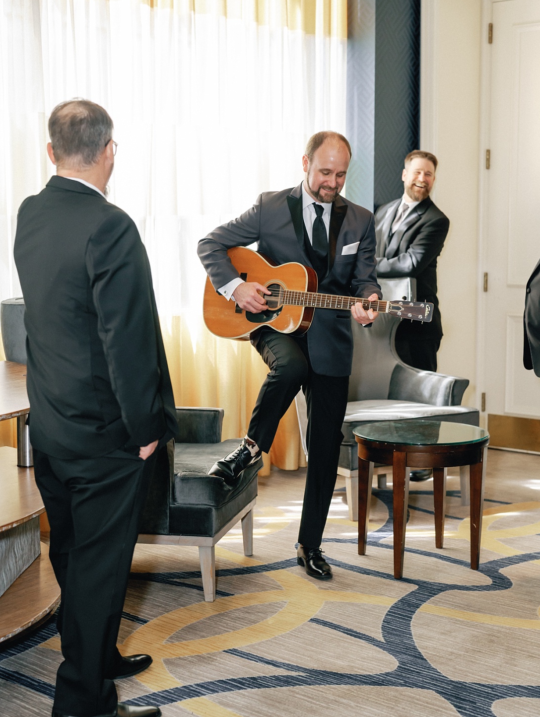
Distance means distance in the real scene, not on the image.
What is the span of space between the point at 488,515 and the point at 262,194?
190 centimetres

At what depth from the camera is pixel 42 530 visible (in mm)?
3598

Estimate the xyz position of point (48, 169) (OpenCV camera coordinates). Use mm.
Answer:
(-1005, -858, 3681)

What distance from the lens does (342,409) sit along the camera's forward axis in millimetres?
3066

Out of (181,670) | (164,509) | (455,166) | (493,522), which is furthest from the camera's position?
(455,166)

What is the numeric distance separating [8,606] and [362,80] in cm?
360

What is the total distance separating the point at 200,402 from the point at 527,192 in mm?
2540

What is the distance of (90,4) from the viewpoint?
149 inches

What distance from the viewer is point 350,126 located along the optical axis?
16.0 feet

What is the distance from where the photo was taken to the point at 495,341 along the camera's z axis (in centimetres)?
537

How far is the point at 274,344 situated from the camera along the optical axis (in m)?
2.94

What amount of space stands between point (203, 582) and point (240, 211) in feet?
7.42

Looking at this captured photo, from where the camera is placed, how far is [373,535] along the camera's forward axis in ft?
11.7

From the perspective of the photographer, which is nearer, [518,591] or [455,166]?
[518,591]

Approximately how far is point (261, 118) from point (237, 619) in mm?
2846

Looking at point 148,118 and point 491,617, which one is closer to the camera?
point 491,617

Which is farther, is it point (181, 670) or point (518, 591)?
point (518, 591)

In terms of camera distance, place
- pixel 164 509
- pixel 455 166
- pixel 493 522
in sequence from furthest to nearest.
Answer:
pixel 455 166
pixel 493 522
pixel 164 509

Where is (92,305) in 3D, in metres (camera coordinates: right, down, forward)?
(-0.40, -0.12, 1.83)

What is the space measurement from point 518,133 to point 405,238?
4.67ft

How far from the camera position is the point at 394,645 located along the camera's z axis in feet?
8.24

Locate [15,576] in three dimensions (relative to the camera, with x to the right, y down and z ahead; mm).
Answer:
(-851, 728, 2684)

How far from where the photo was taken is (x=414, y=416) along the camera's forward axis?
3693 millimetres
